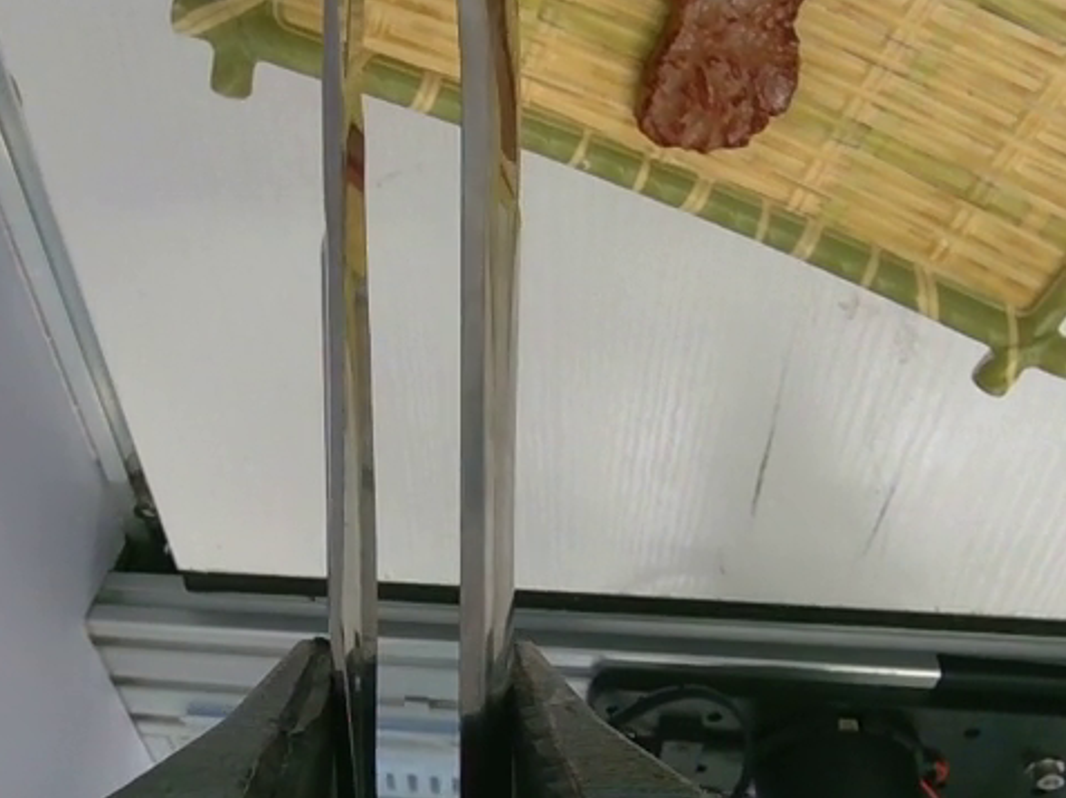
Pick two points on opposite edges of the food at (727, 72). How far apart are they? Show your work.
True span ≈ 3.1 cm
Edge pixels: (649, 68), (796, 77)
Apparent span = sqrt((796 - 649)^2 + (77 - 68)^2) = 147 px
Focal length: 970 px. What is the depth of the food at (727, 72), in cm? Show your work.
Depth = focal length * true span / apparent span = 970 * 3.1 / 147 = 20.5 cm
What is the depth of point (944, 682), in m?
0.373
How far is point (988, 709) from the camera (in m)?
0.372
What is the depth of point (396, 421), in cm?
30.8
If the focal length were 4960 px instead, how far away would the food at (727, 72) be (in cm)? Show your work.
Depth = focal length * true span / apparent span = 4960 * 3.1 / 147 = 104.6 cm
